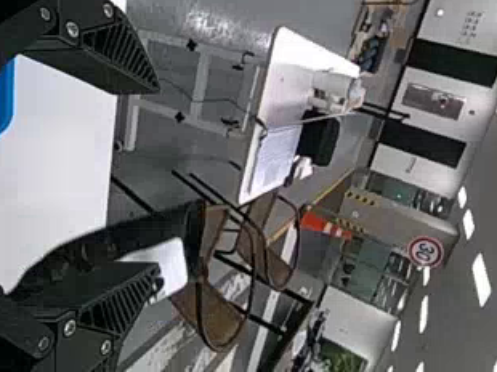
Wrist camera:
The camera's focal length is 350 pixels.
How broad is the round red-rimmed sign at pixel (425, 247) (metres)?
Approximately 0.445 metres.
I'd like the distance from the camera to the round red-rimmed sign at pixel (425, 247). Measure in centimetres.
The camera is 464.1 centimetres from the round red-rimmed sign at pixel (425, 247).
